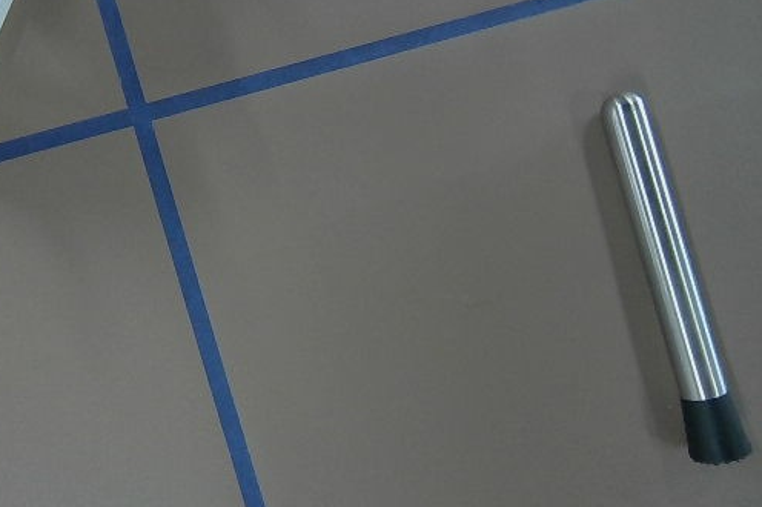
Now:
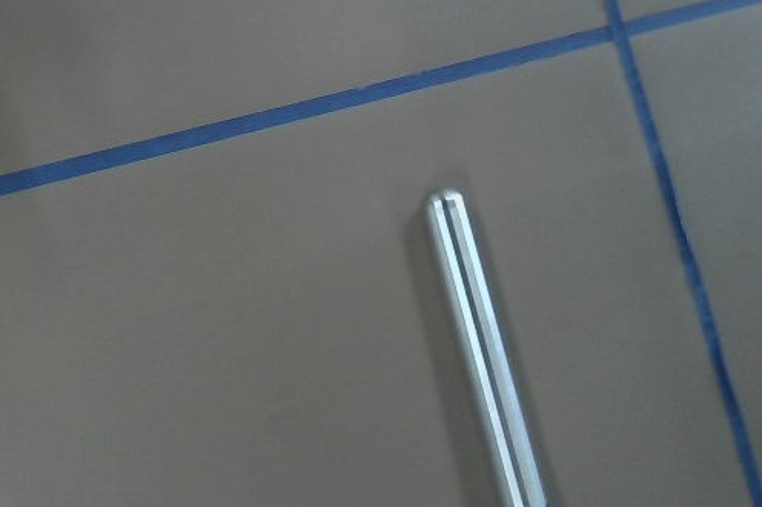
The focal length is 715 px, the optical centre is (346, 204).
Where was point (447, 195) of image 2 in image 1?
[629, 98]
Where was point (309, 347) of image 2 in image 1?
[495, 243]
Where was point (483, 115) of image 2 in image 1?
[659, 22]
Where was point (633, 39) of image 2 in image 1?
out of view
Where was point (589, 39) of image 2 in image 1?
out of view
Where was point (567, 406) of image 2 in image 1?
[742, 304]
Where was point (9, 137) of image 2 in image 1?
[224, 49]
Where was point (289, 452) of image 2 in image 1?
[478, 338]
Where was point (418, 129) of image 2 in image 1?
[595, 37]
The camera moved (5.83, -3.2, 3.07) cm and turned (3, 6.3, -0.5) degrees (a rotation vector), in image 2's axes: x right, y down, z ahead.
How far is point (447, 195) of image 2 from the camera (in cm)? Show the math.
Match in image 1: (629, 98)
Lens distortion: small
Corrected for the turn = (629, 98) rotated by (-3, -6.3, 0.5) degrees = (541, 141)
Disparity in x = 541 - 447 = 94 px
Pixels from centre = 541 - 346 = 195 px
Depth = (focal length · move right - pixels from centre · move ahead) / disparity = (715 · 5.83 - 195 · 3.07) / 94 = (4168.45 - 598.65) / 94 = 3569.8 / 94 = 38.0 cm
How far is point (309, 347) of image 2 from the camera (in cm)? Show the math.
Match in image 1: (495, 243)
Lens distortion: small
Corrected for the turn = (495, 243) rotated by (-3, -6.3, 0.5) degrees = (414, 281)
Disparity in x = 414 - 309 = 105 px
Pixels from centre = 414 - 346 = 68 px
Depth = (focal length · move right - pixels from centre · move ahead) / disparity = (715 · 5.83 - 68 · 3.07) / 105 = (4168.45 - 208.76) / 105 = 3959.69 / 105 = 37.7 cm
